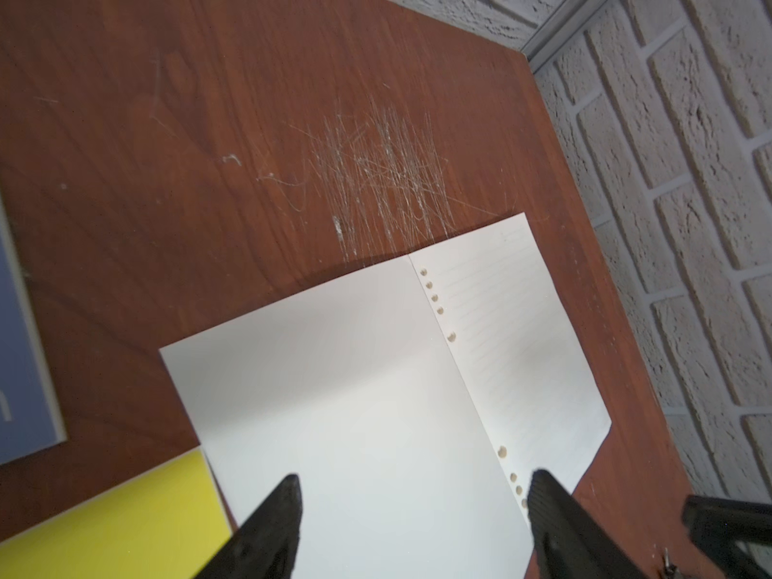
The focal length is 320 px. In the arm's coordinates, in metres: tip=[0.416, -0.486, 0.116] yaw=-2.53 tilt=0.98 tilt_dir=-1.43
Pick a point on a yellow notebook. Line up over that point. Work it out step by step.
Yellow notebook: at (152, 529)
Going straight down, the gripper lands at: (320, 457)
Error right in the image ≈ -0.065 m
Error up in the image ≈ -0.021 m
Image right, in the arm's axes = (cos(yaw), sin(yaw)) = (cos(-2.53), sin(-2.53)) = (-0.819, -0.574)
Image up, in the arm's axes = (-sin(yaw), cos(yaw)) = (0.574, -0.819)
Move = error right * image right + error up * image up = -0.065 * (-0.819, -0.574) + (-0.021) * (0.574, -0.819) = (0.041, 0.055) m
New position = tip + move = (0.416, -0.486) + (0.041, 0.055) = (0.457, -0.431) m
Distance to move = sqrt(0.041^2 + 0.055^2) = 0.069 m
Already lined up (within 0.02 m)? 0.069 >= 0.02, so no
